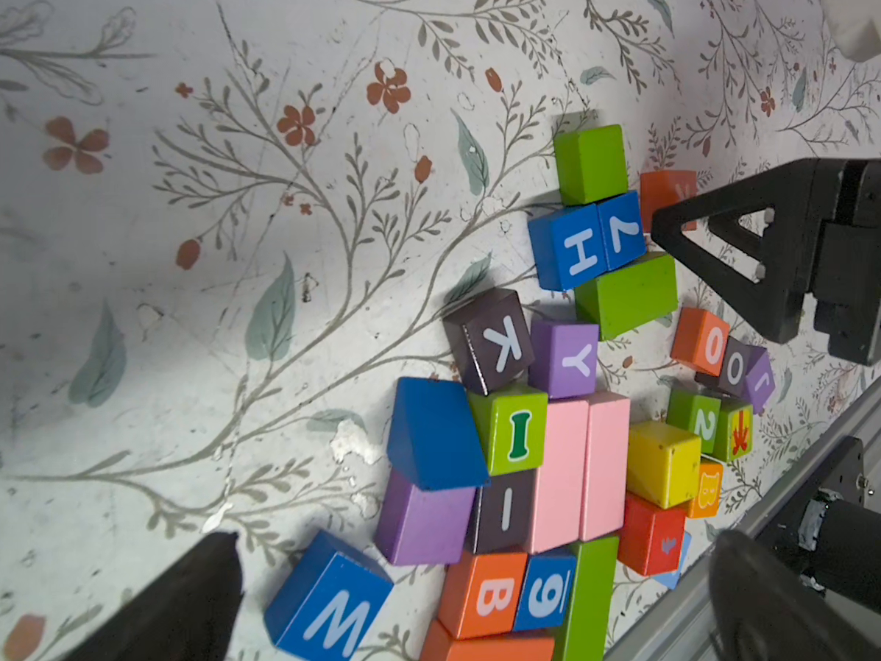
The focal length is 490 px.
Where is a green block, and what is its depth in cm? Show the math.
Location: (632, 294)
Edge pixels: (618, 270), (642, 324)
Size in pixels = sqrt((642 - 618)^2 + (324 - 270)^2) = 59 px
Actual size: about 3.0 cm
Distance from the camera = focal length * actual size / size in pixels = 490 * 3.0 / 59 = 24.9 cm
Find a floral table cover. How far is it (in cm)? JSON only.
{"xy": [200, 83], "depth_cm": 14.8}
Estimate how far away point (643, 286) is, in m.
0.249
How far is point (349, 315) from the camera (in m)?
0.178
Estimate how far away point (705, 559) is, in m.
0.317
